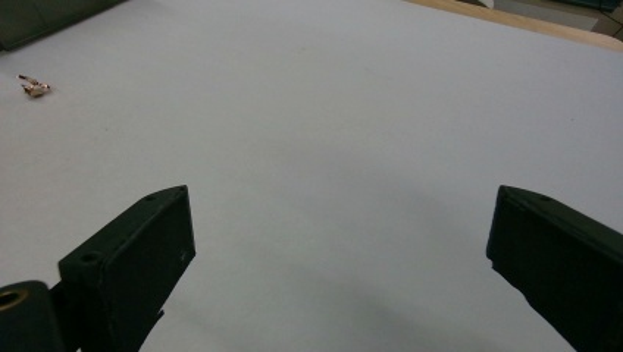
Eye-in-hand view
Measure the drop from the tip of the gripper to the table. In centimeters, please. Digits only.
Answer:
4.6
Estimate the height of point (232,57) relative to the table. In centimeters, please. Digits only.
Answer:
0.0
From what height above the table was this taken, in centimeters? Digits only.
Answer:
13.6
